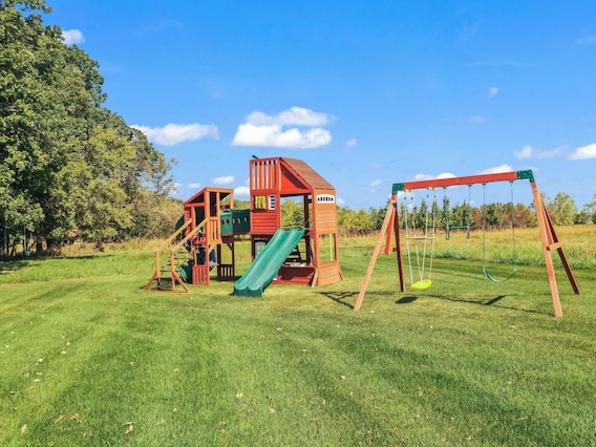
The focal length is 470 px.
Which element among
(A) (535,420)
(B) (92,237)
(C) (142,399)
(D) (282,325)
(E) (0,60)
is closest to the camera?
(A) (535,420)

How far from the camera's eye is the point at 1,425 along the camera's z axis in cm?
548

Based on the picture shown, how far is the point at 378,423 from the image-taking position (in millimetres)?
4929

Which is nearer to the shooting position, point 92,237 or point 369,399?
point 369,399

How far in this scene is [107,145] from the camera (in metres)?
35.2

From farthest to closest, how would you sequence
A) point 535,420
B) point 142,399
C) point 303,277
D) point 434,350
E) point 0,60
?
point 0,60
point 303,277
point 434,350
point 142,399
point 535,420

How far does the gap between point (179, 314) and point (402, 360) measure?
6187 millimetres

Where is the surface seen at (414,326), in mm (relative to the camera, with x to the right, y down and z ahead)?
(2229, 1968, 8895)

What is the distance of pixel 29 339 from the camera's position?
9.31m

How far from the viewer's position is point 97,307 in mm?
12547

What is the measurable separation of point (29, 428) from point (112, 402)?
878 millimetres

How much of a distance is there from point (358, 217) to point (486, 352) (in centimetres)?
5750

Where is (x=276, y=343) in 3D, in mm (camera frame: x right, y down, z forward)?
(-366, 2061, 8086)

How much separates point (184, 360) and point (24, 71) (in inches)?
792

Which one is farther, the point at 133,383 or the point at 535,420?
the point at 133,383

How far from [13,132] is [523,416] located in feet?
75.5

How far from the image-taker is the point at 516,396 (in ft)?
17.8

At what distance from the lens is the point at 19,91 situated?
21004mm

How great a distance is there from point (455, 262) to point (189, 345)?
56.6 ft

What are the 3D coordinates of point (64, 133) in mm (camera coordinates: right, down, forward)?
(-11683, -4493, 23959)

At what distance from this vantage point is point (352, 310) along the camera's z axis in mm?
10958

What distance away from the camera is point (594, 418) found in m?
4.80

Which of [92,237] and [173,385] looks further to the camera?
[92,237]
